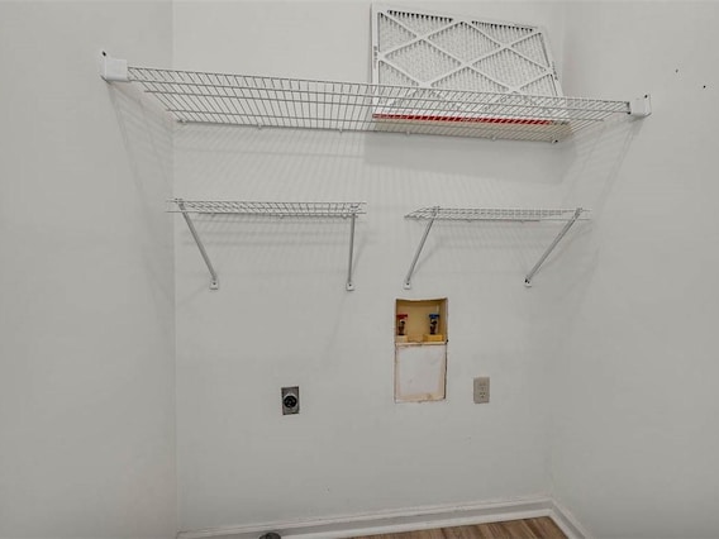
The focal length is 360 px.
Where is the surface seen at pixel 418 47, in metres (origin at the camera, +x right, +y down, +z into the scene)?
(0.22, -0.82, 1.33)

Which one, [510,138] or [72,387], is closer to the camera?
[72,387]

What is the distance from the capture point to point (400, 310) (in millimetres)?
1502

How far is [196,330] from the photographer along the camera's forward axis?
1.37 m

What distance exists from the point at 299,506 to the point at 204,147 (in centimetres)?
144

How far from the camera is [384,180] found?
143 cm

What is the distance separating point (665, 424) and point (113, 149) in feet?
5.76

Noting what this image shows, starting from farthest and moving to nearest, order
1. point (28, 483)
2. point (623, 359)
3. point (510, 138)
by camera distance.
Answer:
1. point (510, 138)
2. point (623, 359)
3. point (28, 483)

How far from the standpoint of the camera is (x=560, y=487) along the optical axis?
151 cm

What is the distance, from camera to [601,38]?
4.18ft

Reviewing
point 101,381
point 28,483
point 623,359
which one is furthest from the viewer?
point 623,359

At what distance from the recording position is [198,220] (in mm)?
1355

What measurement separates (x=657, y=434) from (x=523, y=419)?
1.76 feet

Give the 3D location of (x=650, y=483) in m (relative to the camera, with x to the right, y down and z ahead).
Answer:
(0.90, 0.66, 1.09)

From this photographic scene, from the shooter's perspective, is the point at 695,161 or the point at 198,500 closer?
the point at 695,161

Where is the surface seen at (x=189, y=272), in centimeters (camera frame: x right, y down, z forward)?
(-63, 1, 136)

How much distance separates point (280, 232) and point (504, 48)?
111cm

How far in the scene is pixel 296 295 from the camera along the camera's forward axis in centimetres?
141

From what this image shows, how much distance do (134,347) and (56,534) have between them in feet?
1.49

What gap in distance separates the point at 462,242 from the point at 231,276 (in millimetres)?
932

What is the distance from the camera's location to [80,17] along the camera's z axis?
34.6 inches

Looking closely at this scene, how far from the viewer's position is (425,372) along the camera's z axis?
1.49 meters

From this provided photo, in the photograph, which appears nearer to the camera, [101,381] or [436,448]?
[101,381]
